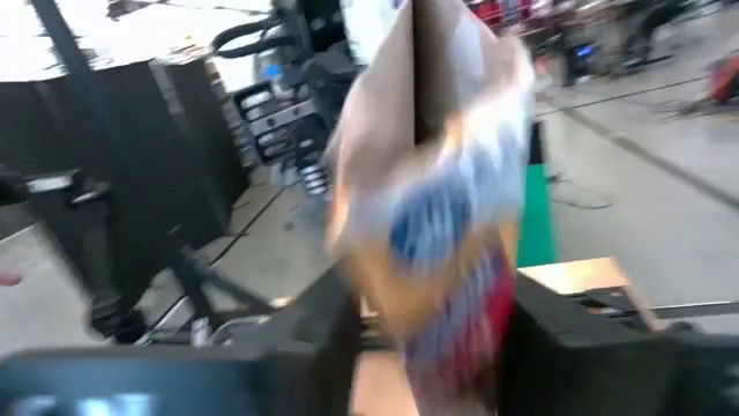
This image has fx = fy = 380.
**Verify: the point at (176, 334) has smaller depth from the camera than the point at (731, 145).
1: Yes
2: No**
1

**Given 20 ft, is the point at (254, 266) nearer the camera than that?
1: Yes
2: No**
1

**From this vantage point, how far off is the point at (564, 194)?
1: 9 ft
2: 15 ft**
1

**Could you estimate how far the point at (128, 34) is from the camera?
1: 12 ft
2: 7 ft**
1

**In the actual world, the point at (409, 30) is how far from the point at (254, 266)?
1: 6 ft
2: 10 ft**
2

